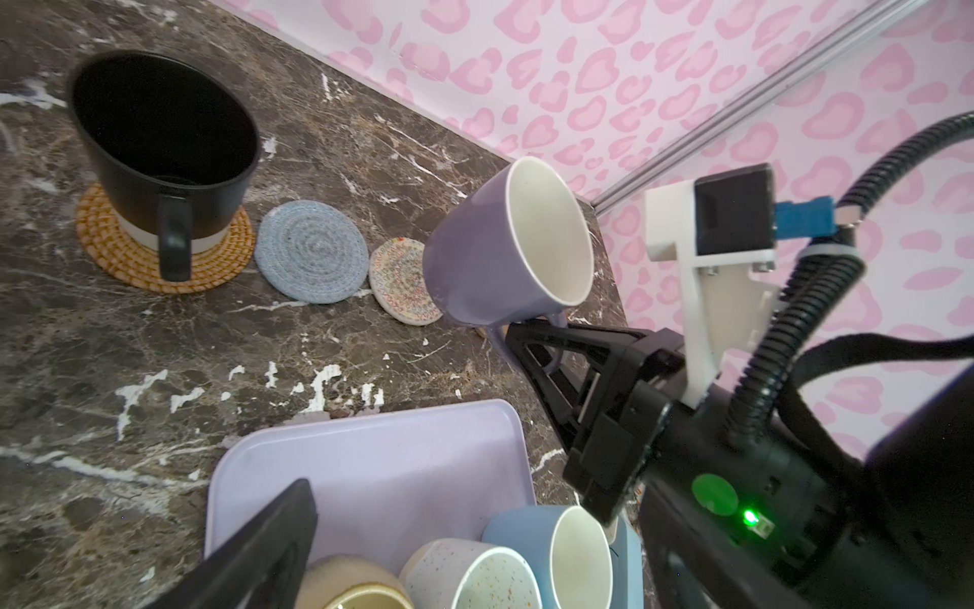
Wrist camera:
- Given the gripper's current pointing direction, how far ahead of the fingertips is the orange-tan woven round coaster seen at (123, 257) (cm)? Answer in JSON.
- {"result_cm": 17.8}
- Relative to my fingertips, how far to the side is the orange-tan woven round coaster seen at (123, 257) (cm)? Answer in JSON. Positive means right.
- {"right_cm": -25.3}
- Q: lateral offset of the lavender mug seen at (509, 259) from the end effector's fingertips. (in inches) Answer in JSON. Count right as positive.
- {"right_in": 0.8}
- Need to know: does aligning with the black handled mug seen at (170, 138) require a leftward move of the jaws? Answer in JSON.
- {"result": true}
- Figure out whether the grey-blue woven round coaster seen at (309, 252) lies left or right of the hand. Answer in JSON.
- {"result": "left"}
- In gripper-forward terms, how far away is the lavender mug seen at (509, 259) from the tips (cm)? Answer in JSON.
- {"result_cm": 11.0}
